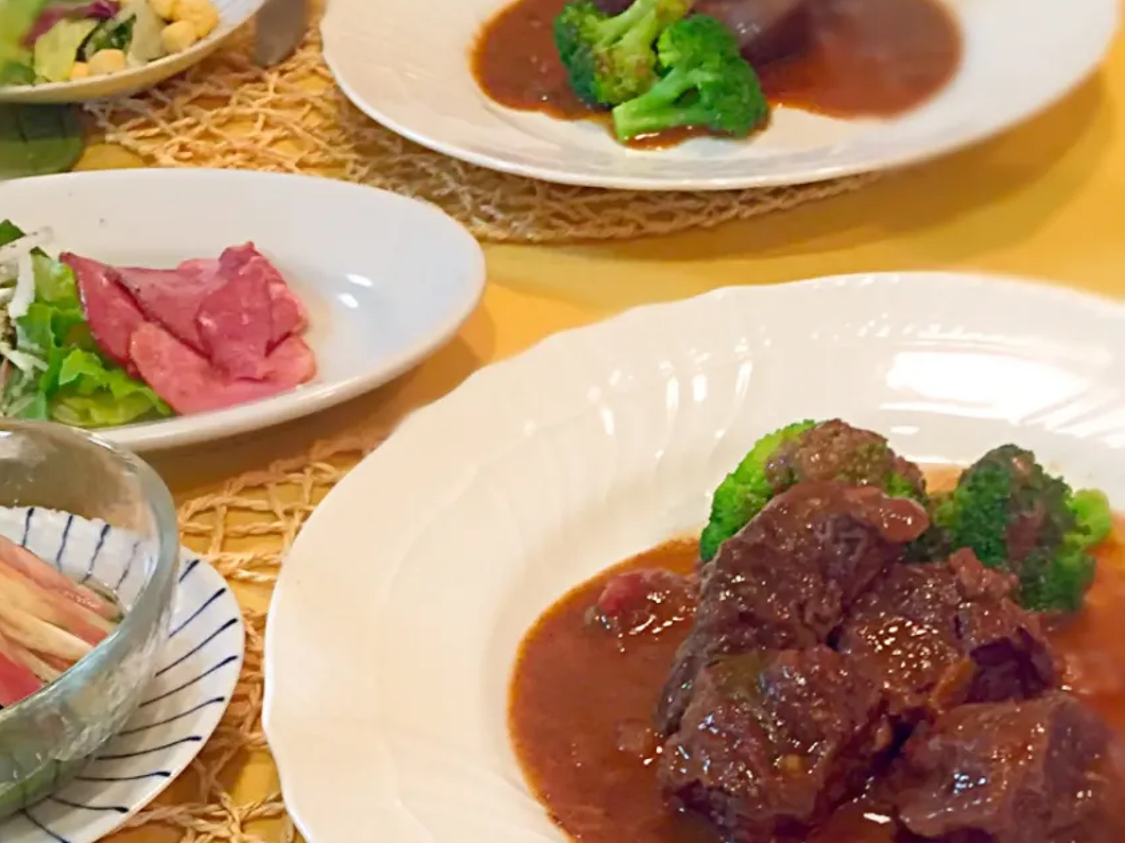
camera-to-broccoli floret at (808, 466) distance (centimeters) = 50.2
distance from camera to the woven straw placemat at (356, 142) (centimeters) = 71.5
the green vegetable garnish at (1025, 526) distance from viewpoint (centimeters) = 49.3
